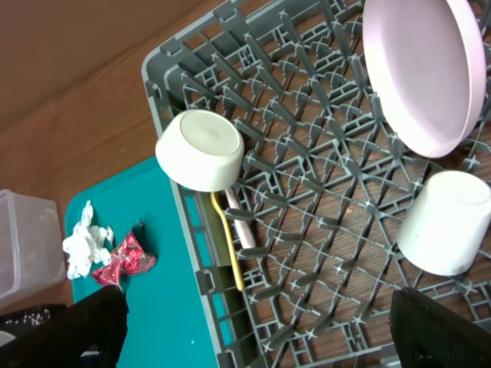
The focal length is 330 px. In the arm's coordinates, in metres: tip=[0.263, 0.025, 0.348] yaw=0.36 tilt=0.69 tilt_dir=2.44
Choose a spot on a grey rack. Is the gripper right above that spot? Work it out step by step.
Grey rack: pixel (264, 64)
Spot straight below the gripper: (364, 253)
Error right in the picture ≈ -0.130 m
Error up in the picture ≈ 0.271 m
Picture right, in the arm's axes = (cos(yaw), sin(yaw)) = (cos(0.36), sin(0.36)) = (0.936, 0.352)
Picture up, in the arm's axes = (-sin(yaw), cos(yaw)) = (-0.352, 0.936)
Move = error right * picture right + error up * picture up = -0.130 * (0.936, 0.352) + 0.271 * (-0.352, 0.936) = (-0.217, 0.208) m
Goal = tip + move = (0.263, 0.025) + (-0.217, 0.208) = (0.046, 0.233) m
Length of the move = sqrt((-0.217)^2 + 0.208^2) = 0.301 m
Lined up (within 0.02 m)? 0.301 >= 0.02, so no
